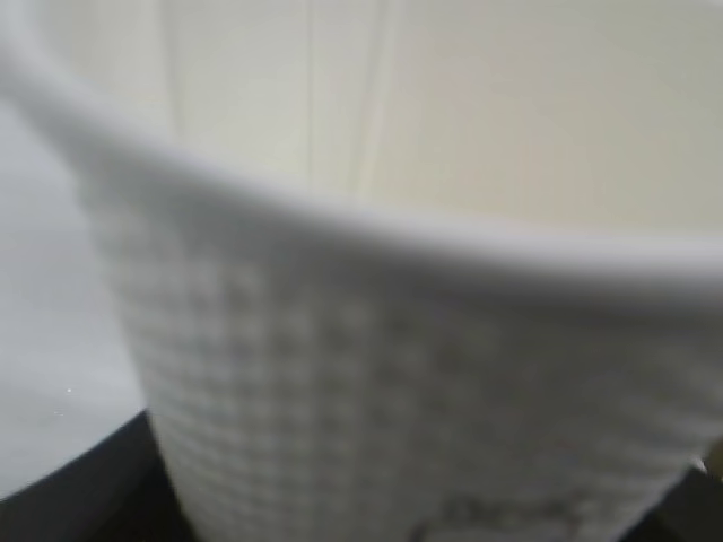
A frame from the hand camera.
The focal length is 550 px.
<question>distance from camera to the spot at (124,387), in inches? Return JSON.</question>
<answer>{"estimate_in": 9.0}</answer>
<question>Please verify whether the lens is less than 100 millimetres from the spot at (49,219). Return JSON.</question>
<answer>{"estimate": false}</answer>
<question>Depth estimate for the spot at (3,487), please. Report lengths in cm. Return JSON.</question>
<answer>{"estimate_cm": 18.4}</answer>
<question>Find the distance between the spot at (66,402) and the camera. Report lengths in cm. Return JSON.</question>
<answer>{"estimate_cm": 21.5}</answer>
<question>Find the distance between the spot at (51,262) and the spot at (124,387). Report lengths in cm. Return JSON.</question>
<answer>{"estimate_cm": 9.4}</answer>
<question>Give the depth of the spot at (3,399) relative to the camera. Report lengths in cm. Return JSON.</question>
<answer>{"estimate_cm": 21.1}</answer>
